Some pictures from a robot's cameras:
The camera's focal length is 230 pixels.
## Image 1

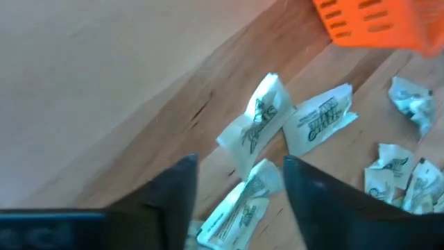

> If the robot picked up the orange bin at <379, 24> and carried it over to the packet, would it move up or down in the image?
down
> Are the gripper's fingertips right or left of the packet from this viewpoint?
left
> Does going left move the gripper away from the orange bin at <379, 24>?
yes
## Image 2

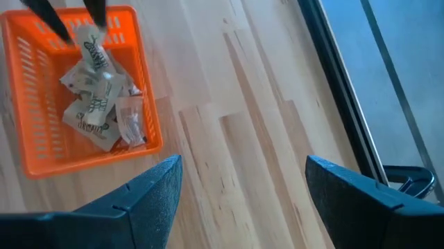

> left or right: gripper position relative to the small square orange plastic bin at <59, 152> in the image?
right
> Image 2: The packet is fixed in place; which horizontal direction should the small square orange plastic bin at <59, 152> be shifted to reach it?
right
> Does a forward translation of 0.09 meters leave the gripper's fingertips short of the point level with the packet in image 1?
no
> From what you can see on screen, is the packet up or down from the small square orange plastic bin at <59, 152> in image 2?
up
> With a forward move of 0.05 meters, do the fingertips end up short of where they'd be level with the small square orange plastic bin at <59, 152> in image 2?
yes
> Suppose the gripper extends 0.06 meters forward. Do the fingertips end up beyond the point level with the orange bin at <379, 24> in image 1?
yes
